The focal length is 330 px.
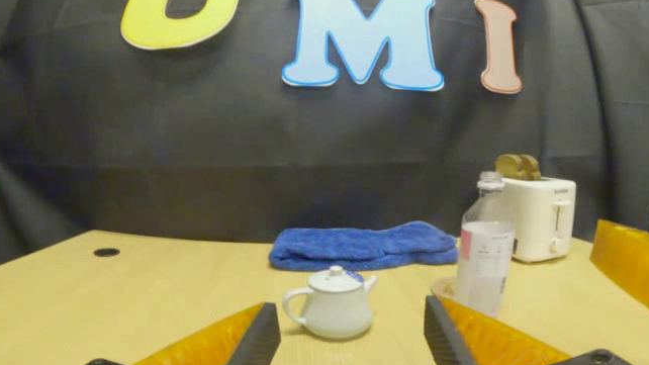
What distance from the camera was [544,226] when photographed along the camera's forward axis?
0.468 meters

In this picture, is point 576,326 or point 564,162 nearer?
point 576,326

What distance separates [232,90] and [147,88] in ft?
0.701

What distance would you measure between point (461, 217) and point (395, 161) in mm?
225

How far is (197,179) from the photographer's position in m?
0.670

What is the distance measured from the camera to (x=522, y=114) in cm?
69.8

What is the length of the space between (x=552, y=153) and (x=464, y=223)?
606 millimetres

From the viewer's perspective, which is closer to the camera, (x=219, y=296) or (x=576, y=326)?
(x=576, y=326)

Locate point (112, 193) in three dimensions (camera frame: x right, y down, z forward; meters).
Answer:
(-0.512, 0.038, 0.660)

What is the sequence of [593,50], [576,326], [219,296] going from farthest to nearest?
1. [593,50]
2. [219,296]
3. [576,326]

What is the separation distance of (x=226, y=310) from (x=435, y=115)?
0.609 metres

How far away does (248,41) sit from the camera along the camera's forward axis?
0.656 metres

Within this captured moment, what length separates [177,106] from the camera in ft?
2.140

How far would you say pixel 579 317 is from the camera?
0.910ft

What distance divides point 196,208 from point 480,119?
698 mm

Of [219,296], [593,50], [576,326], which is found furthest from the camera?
[593,50]

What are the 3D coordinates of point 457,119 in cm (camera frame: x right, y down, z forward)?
(30.8, -16.4, 69.1)

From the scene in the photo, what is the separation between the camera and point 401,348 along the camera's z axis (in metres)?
0.295

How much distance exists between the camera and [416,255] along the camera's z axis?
55.8cm

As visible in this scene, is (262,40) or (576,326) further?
(262,40)

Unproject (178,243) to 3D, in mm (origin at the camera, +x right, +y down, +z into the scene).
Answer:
(-327, 156, 659)

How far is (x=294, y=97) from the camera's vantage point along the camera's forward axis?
670mm

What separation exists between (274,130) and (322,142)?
0.352 feet
